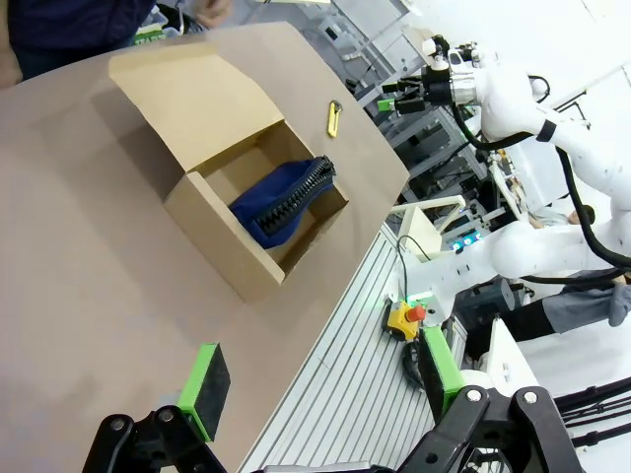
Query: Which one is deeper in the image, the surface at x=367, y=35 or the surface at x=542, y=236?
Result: the surface at x=367, y=35
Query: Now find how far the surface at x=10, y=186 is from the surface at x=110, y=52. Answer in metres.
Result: 0.299 metres
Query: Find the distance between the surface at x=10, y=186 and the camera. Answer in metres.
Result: 0.310 metres
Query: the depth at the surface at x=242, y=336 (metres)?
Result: 0.470 metres
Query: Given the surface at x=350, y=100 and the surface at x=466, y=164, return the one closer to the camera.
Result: the surface at x=350, y=100
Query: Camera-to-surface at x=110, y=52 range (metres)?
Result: 0.471 metres
